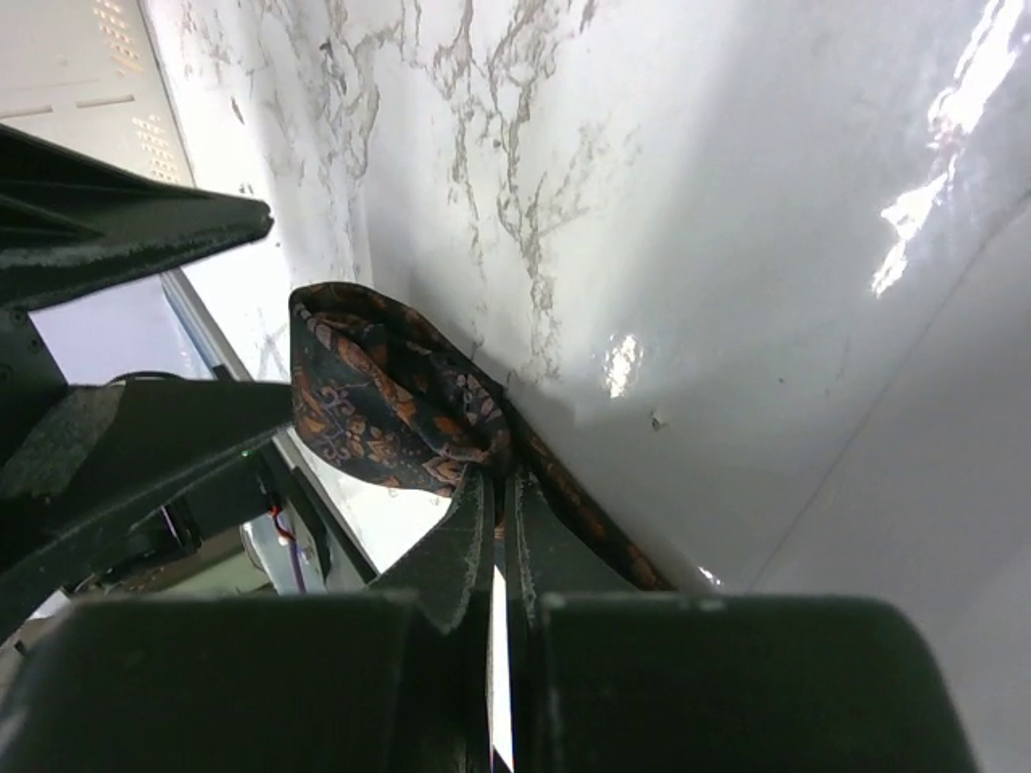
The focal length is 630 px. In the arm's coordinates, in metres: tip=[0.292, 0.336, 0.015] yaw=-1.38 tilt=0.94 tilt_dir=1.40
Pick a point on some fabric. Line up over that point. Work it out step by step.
Fabric: at (395, 406)
Spot straight below the gripper: (528, 463)
Offset right in the image ≈ -0.022 m
Offset up in the image ≈ 0.014 m
Image right, in the arm's axes = (cos(yaw), sin(yaw)) = (cos(-1.38), sin(-1.38)) = (0.190, -0.982)
Image up, in the arm's axes = (-sin(yaw), cos(yaw)) = (0.982, 0.190)
Move = offset right × image right + offset up × image up = -0.022 × (0.190, -0.982) + 0.014 × (0.982, 0.190) = (0.010, 0.024) m
New position = tip + move = (0.292, 0.336) + (0.010, 0.024) = (0.302, 0.360) m
Length of the move = √(0.010² + 0.024²) = 0.026 m
Lined up before moving (within 0.02 m)? 0.026 ≥ 0.02, so no
